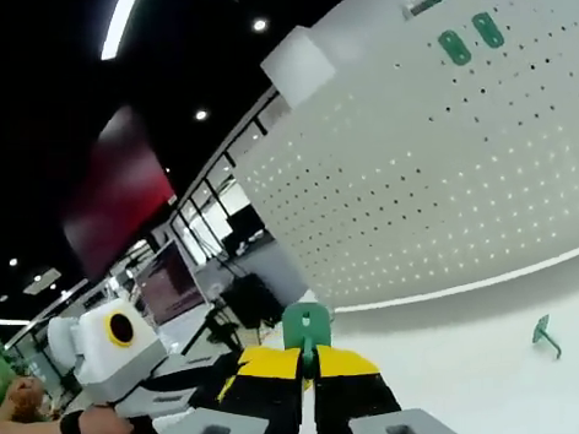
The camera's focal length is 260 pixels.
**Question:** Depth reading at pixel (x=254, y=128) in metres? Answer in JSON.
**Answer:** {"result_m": 4.109}

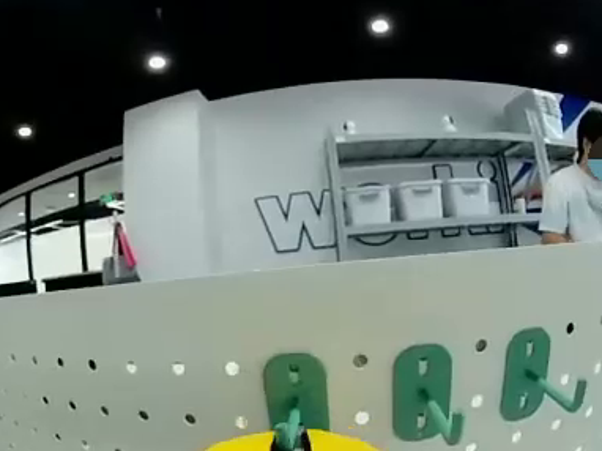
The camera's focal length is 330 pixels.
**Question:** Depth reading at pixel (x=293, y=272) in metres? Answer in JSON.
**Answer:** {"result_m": 0.125}

